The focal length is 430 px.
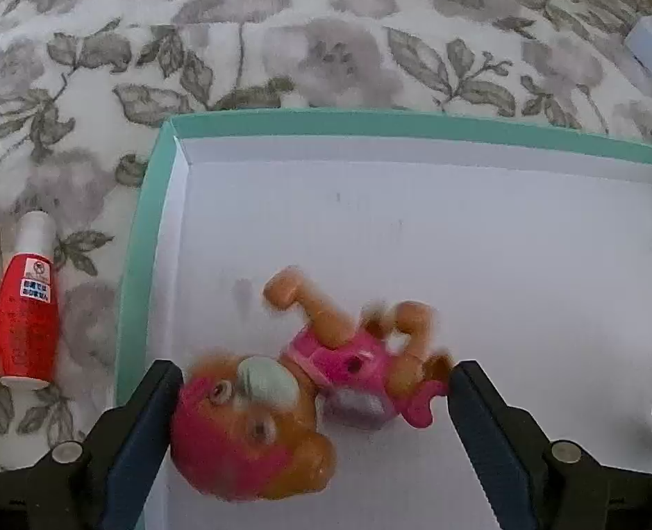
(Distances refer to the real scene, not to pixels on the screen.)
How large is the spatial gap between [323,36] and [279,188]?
103 mm

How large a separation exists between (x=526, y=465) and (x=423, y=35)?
0.755ft

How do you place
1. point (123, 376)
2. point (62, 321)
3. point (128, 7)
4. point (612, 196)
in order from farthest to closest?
point (128, 7) → point (612, 196) → point (62, 321) → point (123, 376)

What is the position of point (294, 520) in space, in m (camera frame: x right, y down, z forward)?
(-0.011, 0.090, 0.131)

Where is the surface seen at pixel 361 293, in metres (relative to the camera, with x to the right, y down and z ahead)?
(0.013, 0.011, 0.162)

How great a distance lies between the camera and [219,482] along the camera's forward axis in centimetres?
8.7

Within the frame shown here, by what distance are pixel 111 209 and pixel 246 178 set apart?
6.3 cm

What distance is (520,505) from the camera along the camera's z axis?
66 mm

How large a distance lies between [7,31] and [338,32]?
0.250m

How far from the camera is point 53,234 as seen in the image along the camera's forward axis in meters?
0.160

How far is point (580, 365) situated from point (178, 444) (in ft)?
0.516

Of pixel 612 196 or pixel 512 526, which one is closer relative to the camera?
pixel 512 526

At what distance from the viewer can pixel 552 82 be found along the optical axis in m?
0.217

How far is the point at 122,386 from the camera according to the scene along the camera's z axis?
120mm

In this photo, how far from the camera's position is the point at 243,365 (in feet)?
0.315

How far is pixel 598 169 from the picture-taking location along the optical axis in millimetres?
184

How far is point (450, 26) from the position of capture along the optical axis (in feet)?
0.744

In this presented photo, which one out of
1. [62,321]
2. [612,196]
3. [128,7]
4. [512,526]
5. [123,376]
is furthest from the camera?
[128,7]

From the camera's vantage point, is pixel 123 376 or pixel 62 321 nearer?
pixel 123 376

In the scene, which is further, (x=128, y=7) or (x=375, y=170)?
(x=128, y=7)

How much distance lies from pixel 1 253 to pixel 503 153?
240mm

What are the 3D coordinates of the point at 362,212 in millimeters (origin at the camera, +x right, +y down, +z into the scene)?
(15, -21, 174)

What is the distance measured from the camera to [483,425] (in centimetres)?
8.6
